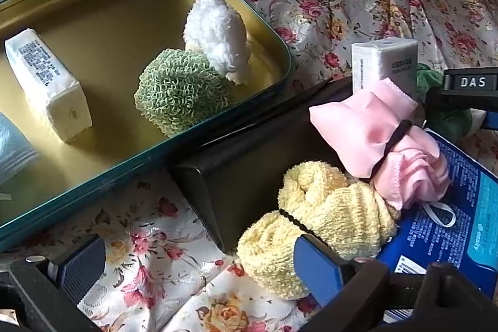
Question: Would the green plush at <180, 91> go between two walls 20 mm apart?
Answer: no

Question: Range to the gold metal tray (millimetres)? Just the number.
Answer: 315

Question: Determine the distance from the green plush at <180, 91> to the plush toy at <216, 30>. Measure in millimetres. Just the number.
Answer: 46

